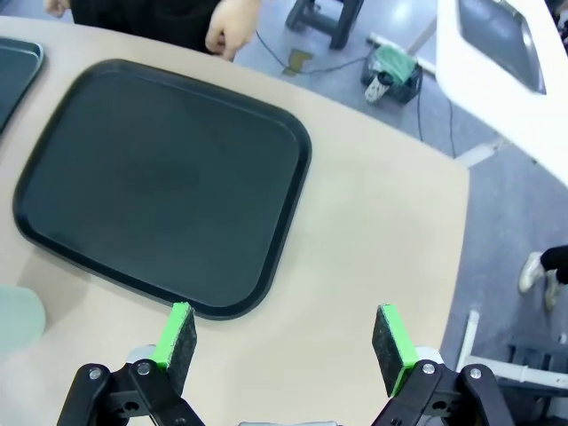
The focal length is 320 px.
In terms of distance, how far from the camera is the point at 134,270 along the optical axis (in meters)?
0.330

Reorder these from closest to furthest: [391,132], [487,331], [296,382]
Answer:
[296,382] < [391,132] < [487,331]

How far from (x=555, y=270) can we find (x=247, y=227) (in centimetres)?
216.3

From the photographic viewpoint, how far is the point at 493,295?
1.445 m

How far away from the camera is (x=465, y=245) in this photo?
4.775 feet

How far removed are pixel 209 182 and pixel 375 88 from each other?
1.319 metres

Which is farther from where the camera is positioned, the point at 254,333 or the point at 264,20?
the point at 264,20

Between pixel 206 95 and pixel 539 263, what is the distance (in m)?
2.012

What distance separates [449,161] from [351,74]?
50.23 inches

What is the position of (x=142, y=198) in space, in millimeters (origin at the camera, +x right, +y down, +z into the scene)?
(-165, -26, 347)

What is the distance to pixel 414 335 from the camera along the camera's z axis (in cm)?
38.8

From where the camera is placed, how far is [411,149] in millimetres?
441

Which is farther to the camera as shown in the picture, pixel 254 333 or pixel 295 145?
pixel 295 145

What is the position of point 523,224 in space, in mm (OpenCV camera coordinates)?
(1465, 28, 1585)

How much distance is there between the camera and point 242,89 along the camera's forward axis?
15.93 inches

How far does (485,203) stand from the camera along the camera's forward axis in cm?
153.7

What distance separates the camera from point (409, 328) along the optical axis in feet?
1.272
